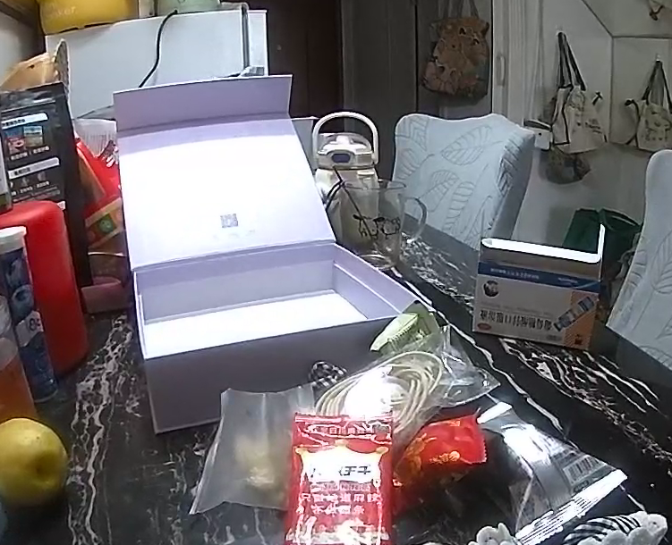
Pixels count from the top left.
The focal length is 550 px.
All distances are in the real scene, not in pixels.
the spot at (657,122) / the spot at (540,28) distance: 78.8 centimetres
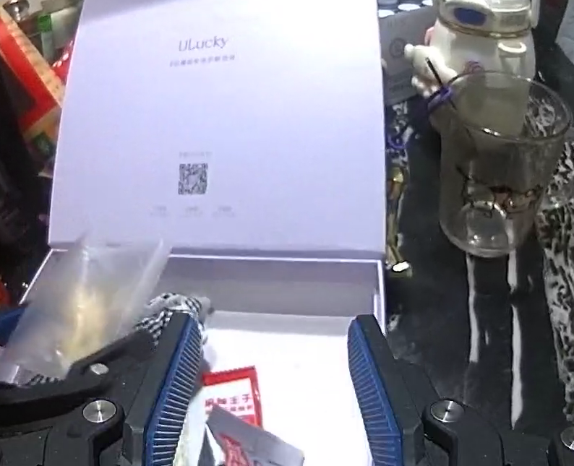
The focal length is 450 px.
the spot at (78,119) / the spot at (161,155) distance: 7.7 centimetres
